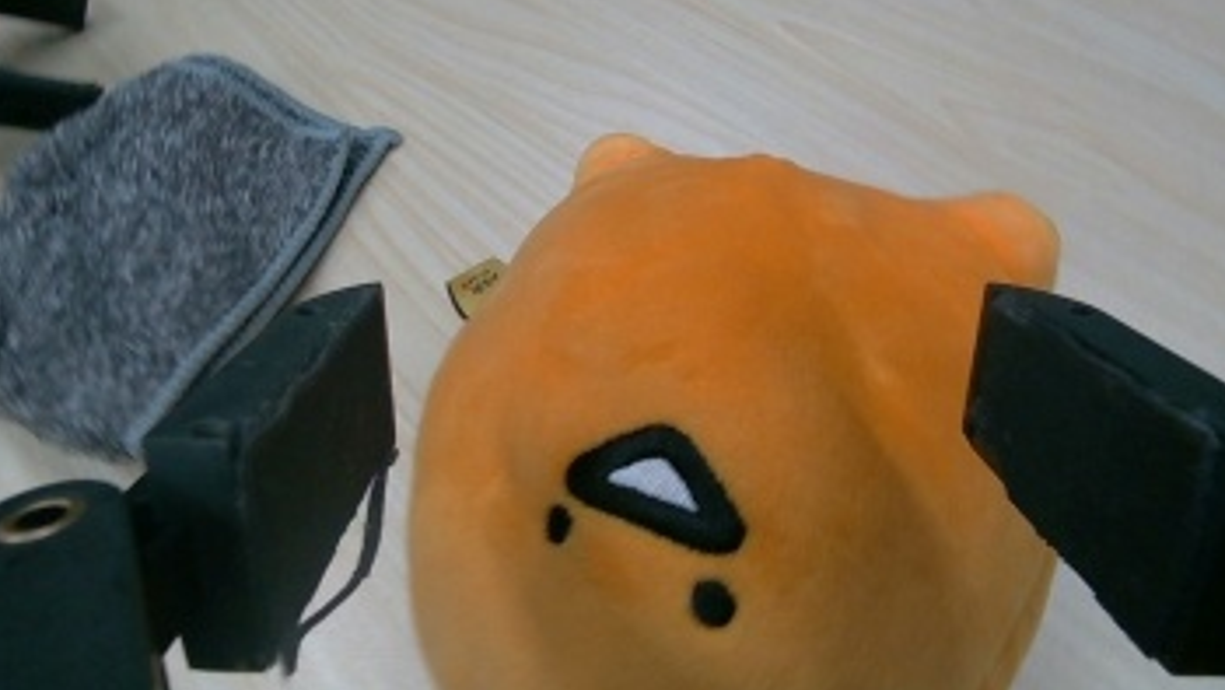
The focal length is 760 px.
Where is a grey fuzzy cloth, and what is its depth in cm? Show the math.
Position in the image: (110, 281)
Edges: (0, 414), (271, 88)
Size in pixels = √((271 − 0)² + (414 − 88)²) = 424 px
Real size ≈ 14.2 cm
Depth = focal length × real size / size in pixels = 760 × 14.2 / 424 = 25.5 cm
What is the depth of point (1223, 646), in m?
0.066
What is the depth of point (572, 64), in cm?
30.8
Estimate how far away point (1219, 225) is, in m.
0.230
